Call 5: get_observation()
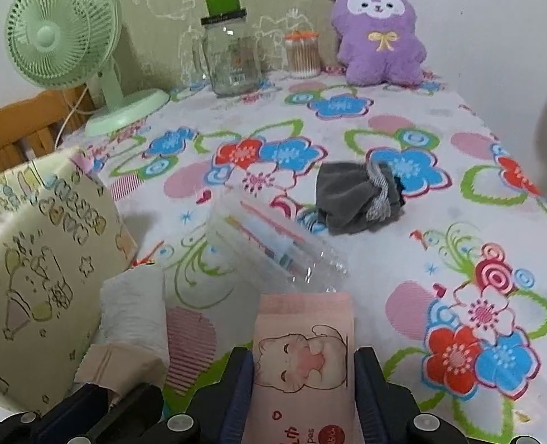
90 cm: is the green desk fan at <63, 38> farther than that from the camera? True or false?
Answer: False
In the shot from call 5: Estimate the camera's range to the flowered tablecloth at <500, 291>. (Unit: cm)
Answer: ~17.2 cm
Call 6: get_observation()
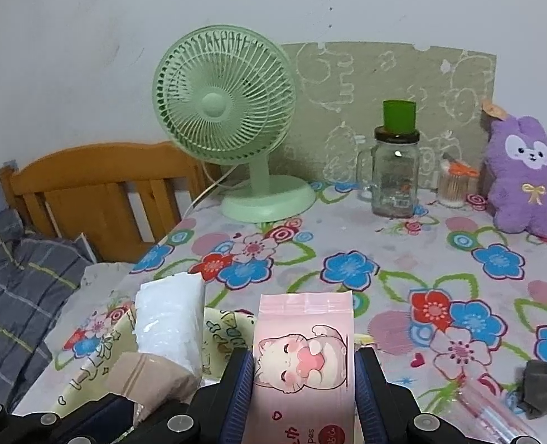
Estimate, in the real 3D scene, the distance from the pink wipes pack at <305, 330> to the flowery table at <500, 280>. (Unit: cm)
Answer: ~37.8 cm
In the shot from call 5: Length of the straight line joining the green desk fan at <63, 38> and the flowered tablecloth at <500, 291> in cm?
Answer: ~60.0 cm
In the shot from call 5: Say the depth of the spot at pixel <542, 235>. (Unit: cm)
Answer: ~20.0 cm
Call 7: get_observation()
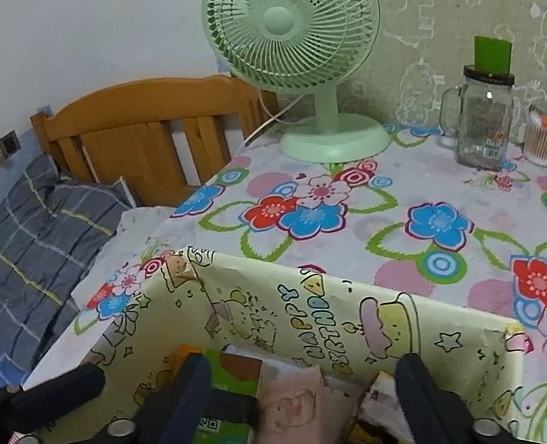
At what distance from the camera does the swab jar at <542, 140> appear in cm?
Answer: ~39.5 cm
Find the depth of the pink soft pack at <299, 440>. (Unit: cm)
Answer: ~15.2 cm
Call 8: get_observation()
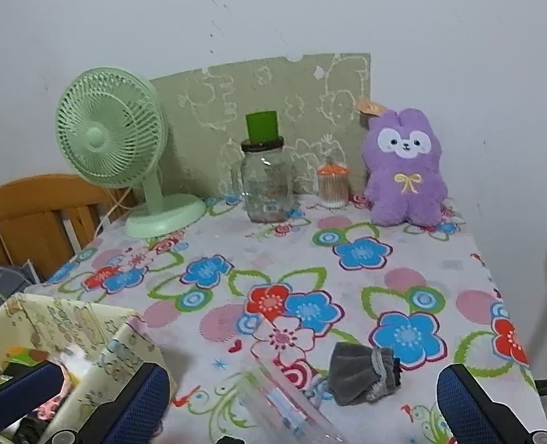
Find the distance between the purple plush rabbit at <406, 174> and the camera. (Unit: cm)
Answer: ~51.9 cm
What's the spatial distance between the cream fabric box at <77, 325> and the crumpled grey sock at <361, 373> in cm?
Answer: ~26.1 cm
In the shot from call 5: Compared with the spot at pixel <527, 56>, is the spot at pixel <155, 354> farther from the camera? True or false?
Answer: False
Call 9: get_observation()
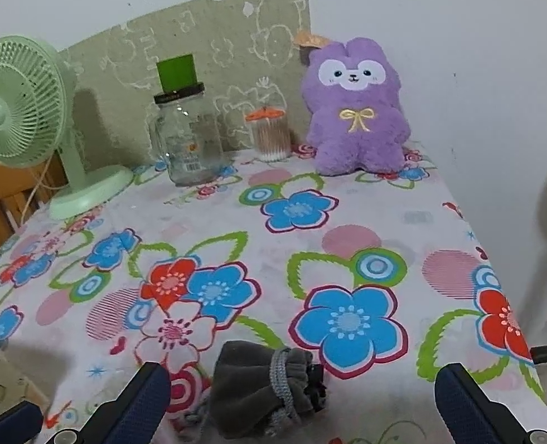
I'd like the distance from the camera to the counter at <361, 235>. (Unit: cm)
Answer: ~31.5 cm
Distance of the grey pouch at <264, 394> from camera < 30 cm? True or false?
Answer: True
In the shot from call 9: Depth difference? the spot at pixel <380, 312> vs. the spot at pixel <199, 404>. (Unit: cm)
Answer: ~4.3 cm
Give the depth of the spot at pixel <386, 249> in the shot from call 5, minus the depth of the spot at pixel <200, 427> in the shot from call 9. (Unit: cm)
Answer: 4.4 cm
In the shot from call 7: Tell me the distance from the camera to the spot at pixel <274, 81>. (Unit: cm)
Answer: ~42.0 cm
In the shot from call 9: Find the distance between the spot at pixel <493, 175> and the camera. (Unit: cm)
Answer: ~54.6 cm
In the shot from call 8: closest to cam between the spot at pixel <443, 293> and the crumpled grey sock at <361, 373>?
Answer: The crumpled grey sock at <361, 373>
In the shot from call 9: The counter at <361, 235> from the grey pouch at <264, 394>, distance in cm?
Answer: ~19.8 cm
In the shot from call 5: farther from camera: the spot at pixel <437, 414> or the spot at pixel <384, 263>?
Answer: The spot at pixel <384, 263>
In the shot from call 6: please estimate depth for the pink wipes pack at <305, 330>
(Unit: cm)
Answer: ~12.5 cm
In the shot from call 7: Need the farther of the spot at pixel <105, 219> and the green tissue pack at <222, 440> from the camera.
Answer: The spot at pixel <105, 219>
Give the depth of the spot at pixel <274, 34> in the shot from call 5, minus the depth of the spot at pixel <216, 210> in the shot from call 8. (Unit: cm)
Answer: -9.5 cm
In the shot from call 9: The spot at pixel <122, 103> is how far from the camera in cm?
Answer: ~58.8 cm
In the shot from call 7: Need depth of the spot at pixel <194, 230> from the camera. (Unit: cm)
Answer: ~40.2 cm
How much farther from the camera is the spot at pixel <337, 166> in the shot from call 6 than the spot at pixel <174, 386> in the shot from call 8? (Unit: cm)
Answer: 39.7 cm
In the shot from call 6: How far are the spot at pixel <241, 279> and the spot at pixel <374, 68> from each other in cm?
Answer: ~44.4 cm
